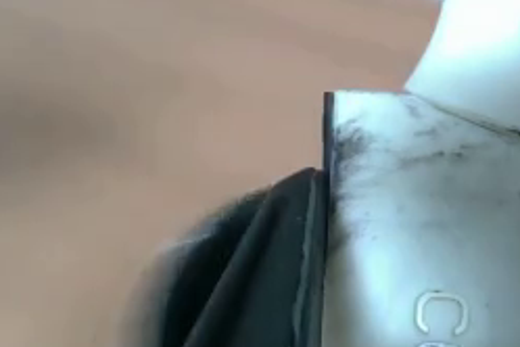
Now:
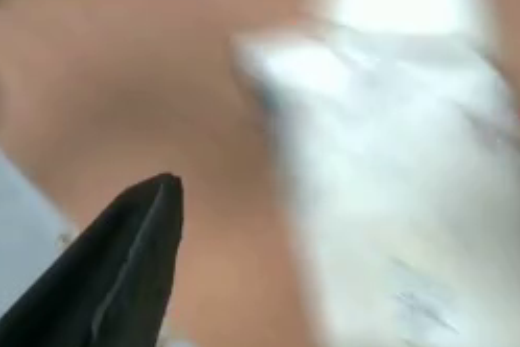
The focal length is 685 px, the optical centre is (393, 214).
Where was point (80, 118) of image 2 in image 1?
out of view
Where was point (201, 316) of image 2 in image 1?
out of view
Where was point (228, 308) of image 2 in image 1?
out of view
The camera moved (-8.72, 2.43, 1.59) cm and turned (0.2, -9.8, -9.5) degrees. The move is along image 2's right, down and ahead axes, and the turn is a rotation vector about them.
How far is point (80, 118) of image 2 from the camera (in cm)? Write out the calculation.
Match in image 1: out of view, so can't triangulate
Depth by eye ≈ 71.6 cm
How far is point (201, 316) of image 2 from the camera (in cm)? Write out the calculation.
Match in image 1: out of view, so can't triangulate
Depth by eye ≈ 51.3 cm
